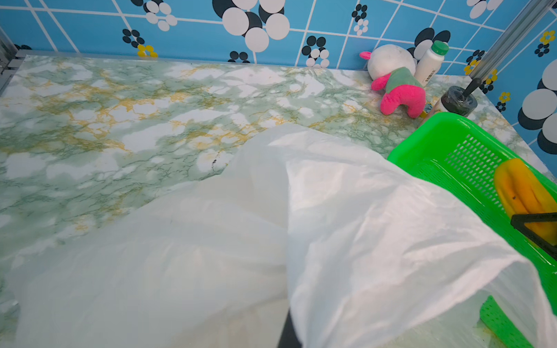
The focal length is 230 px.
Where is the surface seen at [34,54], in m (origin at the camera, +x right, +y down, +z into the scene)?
(-0.444, -0.207, 0.477)

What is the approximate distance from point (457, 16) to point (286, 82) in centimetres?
48.1

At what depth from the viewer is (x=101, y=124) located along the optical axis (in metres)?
0.413

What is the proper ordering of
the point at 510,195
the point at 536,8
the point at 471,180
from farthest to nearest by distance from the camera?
1. the point at 536,8
2. the point at 471,180
3. the point at 510,195

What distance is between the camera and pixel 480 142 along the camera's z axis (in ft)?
1.285

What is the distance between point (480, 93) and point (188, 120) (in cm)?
79.4

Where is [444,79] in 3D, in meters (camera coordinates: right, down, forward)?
(0.494, -0.264, 0.625)

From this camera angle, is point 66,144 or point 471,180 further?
point 471,180

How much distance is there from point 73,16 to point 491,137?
2.627 feet

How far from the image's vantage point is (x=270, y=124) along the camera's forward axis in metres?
0.457

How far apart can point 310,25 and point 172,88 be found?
0.325 meters

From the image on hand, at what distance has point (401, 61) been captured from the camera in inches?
19.96

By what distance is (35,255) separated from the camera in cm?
31.4

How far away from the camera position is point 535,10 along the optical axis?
50.6 centimetres

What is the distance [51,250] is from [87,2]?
402 millimetres

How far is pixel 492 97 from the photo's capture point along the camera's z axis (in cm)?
64.8

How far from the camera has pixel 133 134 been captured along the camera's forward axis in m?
0.411

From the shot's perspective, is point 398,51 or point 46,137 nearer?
point 46,137

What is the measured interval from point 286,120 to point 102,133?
1.001ft

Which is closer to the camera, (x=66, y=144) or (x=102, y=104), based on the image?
(x=66, y=144)

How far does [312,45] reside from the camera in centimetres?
55.4

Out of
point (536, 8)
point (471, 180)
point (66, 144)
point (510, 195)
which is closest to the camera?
point (510, 195)

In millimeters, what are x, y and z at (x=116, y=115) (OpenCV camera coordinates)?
(-269, -94, 425)
